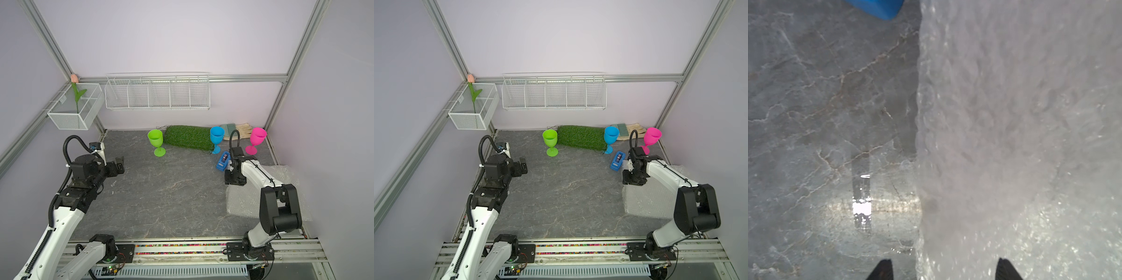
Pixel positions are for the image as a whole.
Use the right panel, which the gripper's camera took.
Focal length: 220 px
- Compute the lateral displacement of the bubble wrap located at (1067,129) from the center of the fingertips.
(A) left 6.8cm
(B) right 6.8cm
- (B) right 6.8cm
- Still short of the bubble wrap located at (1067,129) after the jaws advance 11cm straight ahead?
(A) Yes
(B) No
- (B) No
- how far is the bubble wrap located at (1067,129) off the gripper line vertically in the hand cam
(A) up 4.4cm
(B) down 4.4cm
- (A) up 4.4cm
